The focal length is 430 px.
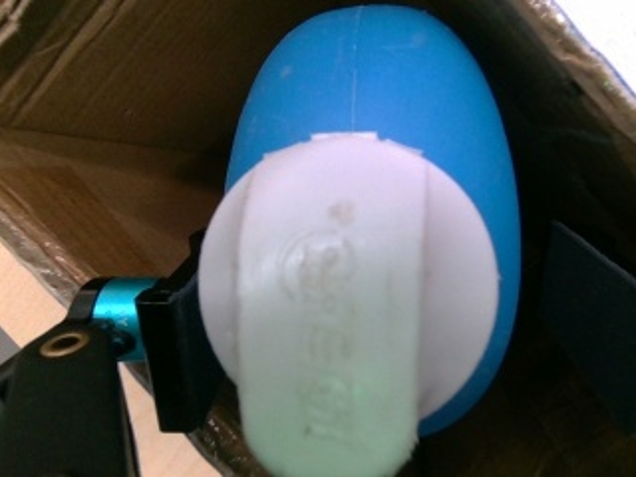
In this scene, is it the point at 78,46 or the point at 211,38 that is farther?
the point at 211,38

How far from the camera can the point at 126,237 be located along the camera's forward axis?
11.4 centimetres

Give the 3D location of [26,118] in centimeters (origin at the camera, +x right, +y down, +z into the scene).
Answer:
(-7.0, -2.9, 11.0)

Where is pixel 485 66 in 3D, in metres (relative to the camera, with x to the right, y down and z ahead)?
(0.036, -0.037, 0.088)

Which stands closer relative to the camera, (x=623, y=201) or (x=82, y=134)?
(x=623, y=201)

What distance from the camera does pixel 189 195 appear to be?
0.164 meters

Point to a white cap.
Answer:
[344,299]

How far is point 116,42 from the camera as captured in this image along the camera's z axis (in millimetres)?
112

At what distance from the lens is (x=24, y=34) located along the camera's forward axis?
0.091m

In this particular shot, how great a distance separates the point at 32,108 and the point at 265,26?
7.7 cm

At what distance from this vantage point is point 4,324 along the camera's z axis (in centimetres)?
30.7

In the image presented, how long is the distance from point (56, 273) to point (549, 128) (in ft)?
0.339

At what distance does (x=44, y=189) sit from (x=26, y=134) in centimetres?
2.0

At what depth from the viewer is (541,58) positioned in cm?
7.1

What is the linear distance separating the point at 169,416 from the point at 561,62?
0.089 metres

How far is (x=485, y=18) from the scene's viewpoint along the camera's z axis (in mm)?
79

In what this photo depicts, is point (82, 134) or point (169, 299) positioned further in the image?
point (82, 134)

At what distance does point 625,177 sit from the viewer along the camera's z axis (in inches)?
2.99
